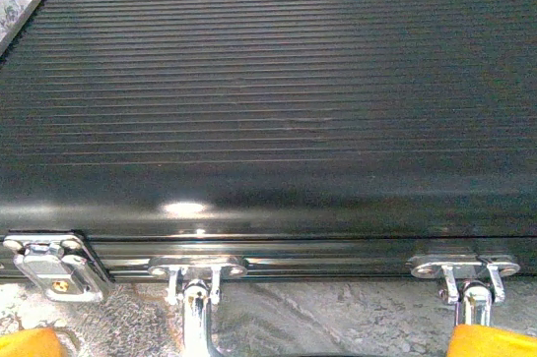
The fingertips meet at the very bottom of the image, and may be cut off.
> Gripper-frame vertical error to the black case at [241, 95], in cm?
Move 5 centimeters up.
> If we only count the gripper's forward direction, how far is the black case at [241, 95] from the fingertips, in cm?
Around 8 centimeters to go.
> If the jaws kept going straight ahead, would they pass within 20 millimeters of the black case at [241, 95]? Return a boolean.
false
